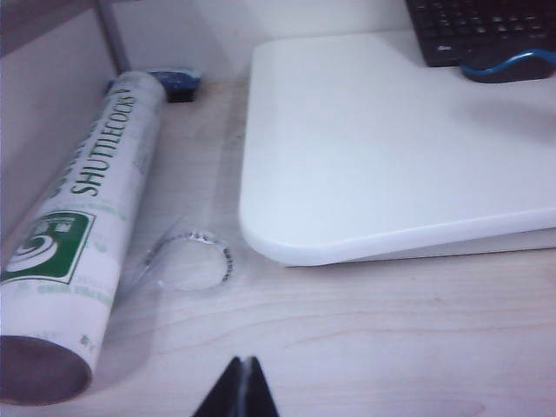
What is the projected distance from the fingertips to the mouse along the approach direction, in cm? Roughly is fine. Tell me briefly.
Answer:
It's 36 cm.
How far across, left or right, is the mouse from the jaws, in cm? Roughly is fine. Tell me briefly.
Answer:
Looks like 23 cm right.
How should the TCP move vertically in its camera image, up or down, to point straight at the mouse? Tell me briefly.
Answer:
In the picture, up.
